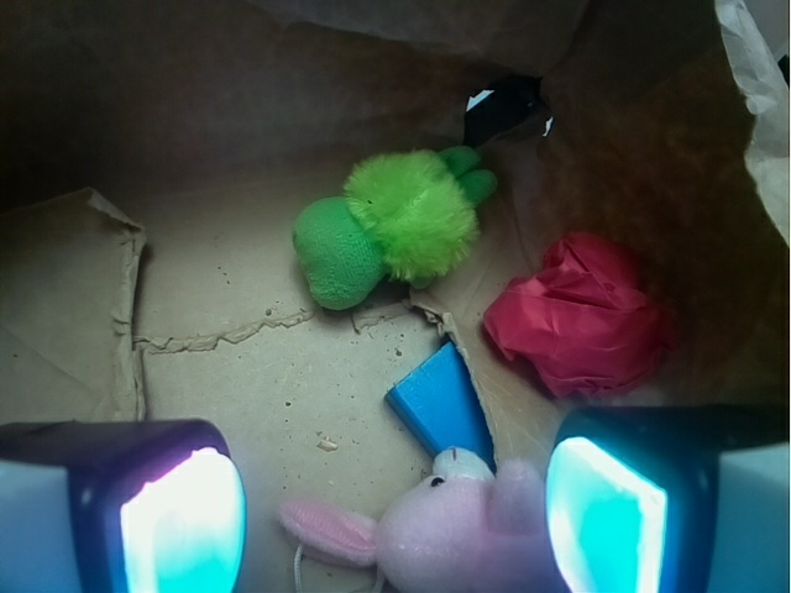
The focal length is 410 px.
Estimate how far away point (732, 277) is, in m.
0.103
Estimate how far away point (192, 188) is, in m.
0.163
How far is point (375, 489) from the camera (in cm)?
13.7
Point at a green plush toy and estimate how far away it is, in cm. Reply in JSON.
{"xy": [402, 222], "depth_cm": 12.8}
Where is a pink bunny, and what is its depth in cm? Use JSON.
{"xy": [467, 530], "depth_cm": 10.3}
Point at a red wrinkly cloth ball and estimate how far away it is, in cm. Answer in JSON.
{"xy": [595, 336], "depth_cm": 12.0}
